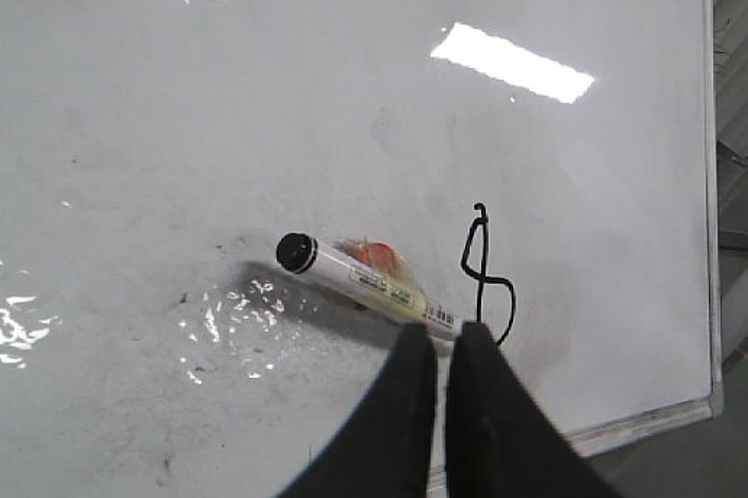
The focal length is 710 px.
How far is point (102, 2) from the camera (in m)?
0.239
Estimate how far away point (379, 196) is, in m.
0.341
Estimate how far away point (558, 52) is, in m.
0.478
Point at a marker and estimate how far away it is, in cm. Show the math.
Pixel: (312, 261)
Opposite edges: (362, 302), (376, 271)
Span in pixels = √((376 − 362)² + (302 − 271)²) = 34 px
Real span ≈ 1.4 cm
Depth = focal length × real span ÷ span in pixels = 710 × 1.4 ÷ 34 = 29.2 cm
